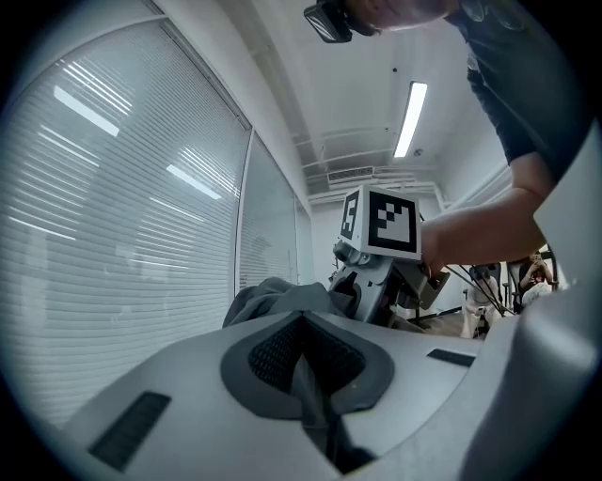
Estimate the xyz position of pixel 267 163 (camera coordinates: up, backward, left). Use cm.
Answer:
(76.1, -124.7, 32.8)

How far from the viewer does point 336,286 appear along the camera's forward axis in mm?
199

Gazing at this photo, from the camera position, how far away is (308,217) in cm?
272.0

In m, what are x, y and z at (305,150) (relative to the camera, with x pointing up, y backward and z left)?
(1.787, -2.471, -0.071)

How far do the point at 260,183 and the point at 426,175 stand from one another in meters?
3.61

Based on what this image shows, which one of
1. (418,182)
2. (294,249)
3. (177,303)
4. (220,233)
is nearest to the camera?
(177,303)

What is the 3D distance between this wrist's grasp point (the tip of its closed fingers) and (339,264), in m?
2.67

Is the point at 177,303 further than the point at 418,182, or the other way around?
the point at 418,182

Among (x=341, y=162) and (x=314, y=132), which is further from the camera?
(x=341, y=162)

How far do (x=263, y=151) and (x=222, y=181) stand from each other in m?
0.72

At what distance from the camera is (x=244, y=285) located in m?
0.77

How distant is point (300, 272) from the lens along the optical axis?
1.85 m

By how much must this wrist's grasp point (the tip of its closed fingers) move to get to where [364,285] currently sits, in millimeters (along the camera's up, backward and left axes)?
(9, -26, -57)

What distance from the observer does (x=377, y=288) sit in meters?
0.12

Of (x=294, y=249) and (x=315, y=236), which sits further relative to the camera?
(x=315, y=236)

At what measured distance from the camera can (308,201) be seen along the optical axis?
9.507 ft

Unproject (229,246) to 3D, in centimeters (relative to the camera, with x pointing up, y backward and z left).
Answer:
(-2.2, -71.9, 38.7)

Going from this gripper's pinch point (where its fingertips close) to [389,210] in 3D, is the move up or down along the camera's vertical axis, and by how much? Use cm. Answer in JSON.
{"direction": "up", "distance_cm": 8.2}

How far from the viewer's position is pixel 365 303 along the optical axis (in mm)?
125

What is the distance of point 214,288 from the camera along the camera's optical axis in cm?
59.2

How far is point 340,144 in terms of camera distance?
2.22 m

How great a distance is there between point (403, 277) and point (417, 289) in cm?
2.0

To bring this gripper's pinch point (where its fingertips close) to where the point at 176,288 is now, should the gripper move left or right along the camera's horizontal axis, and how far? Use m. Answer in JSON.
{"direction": "left", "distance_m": 0.473}

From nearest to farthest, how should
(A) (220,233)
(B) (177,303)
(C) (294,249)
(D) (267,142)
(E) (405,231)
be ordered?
(E) (405,231) < (B) (177,303) < (A) (220,233) < (D) (267,142) < (C) (294,249)

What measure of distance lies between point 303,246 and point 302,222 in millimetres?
419

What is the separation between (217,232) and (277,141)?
1504 mm

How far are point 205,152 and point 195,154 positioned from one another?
7.5cm
